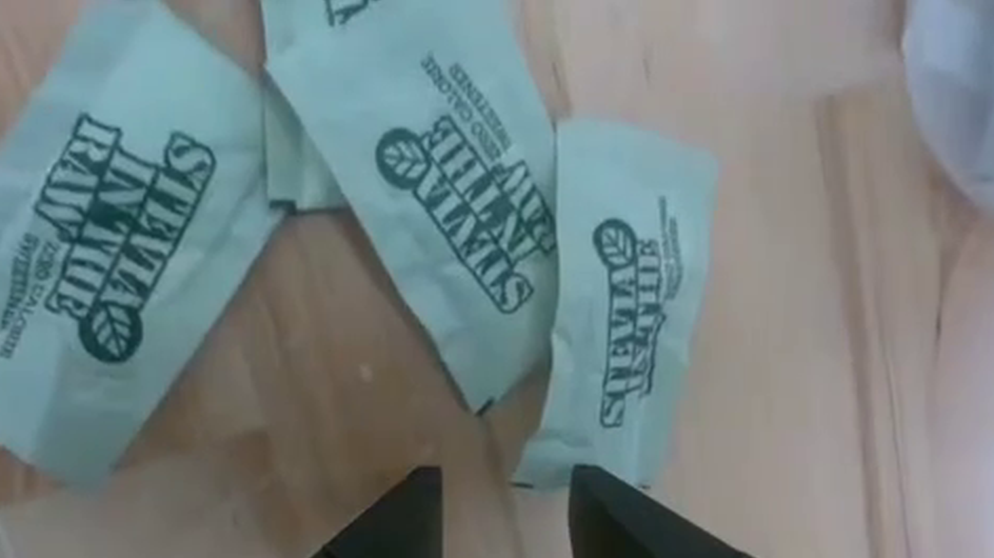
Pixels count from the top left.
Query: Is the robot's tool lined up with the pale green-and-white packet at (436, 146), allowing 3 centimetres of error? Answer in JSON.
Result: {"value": false}
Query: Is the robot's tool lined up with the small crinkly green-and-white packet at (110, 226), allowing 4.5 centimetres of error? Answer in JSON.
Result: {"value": false}
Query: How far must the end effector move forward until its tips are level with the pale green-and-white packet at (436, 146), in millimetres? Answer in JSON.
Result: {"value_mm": 16}
